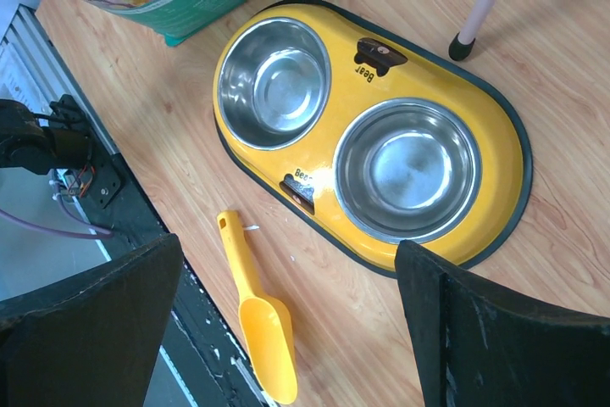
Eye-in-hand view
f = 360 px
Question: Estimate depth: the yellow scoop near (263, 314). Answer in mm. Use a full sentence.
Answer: The yellow scoop near (263, 314) is at a depth of 418 millimetres.

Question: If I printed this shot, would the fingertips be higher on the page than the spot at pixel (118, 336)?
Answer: Yes.

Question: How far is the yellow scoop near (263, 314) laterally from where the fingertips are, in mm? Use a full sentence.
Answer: The side-to-side move that centers the gripper on the yellow scoop near (263, 314) is 37 millimetres to the left.

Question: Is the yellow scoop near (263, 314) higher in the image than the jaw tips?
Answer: No.

